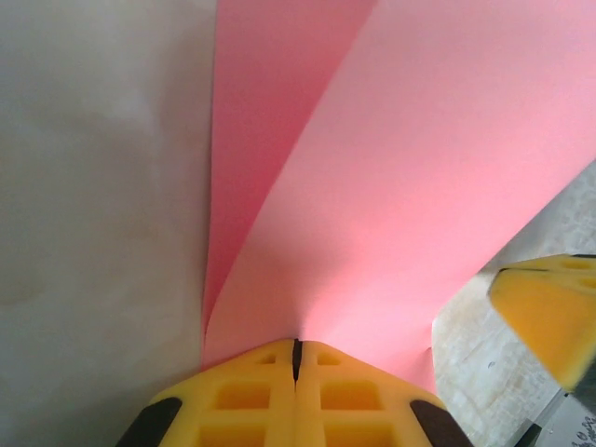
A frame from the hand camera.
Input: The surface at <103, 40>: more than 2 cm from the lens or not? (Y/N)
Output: Y
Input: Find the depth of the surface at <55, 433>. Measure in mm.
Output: 54 mm
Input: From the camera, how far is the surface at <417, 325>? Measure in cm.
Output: 12.3 cm
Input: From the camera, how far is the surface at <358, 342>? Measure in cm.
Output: 10.3 cm
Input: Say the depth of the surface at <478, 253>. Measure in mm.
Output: 130 mm
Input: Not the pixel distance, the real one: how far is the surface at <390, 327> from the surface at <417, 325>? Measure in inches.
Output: 0.7 in
